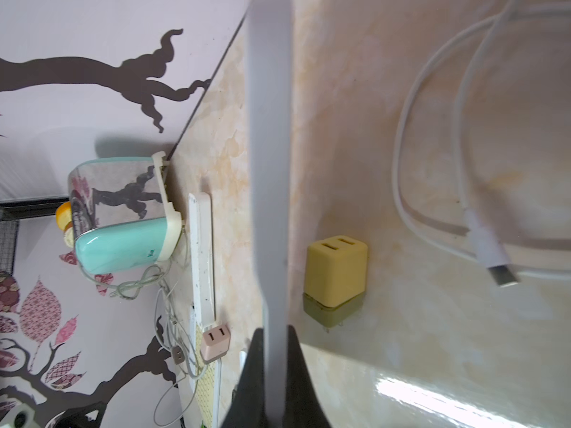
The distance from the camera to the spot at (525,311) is 11.8 centimetres.
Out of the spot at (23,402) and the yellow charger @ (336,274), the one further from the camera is the spot at (23,402).
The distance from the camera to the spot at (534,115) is 10.8 centimetres.
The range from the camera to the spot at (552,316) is 11.1 centimetres.
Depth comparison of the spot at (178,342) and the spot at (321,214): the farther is the spot at (178,342).
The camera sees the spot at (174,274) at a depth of 62.4 centimetres.
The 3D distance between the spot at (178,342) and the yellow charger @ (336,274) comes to 67.9 centimetres.
